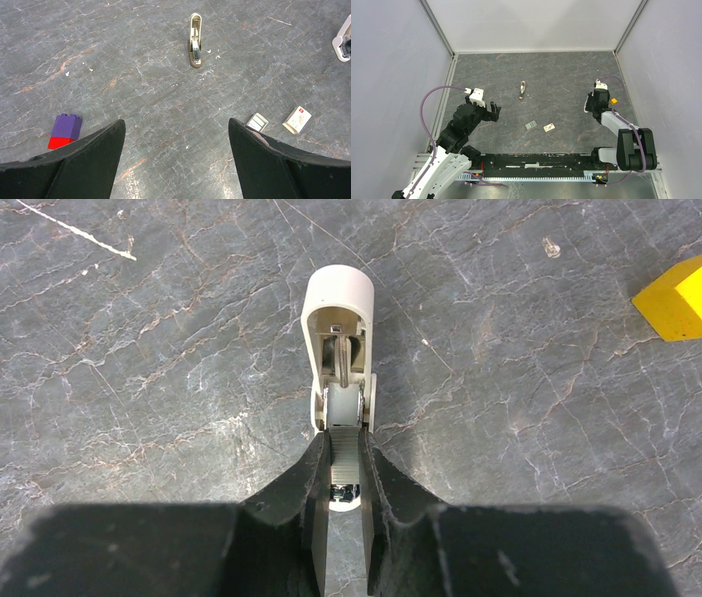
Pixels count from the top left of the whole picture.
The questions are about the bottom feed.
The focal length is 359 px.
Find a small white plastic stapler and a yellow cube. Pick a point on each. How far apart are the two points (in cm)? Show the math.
Small white plastic stapler: pixel (338, 307), depth ~ 11.6 cm
Yellow cube: pixel (675, 307), depth ~ 14.4 cm
Difference in the image plane ~ 13.6 cm
Depth difference = 14.4 - 11.6 = 2.8 cm
Total distance = sqrt(difference in the image plane**2 + depth difference**2) = sqrt(13.6**2 + 2.8**2) = 13.9 cm
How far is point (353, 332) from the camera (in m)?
0.123
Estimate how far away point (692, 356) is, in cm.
16.2
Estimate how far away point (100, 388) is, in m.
0.183
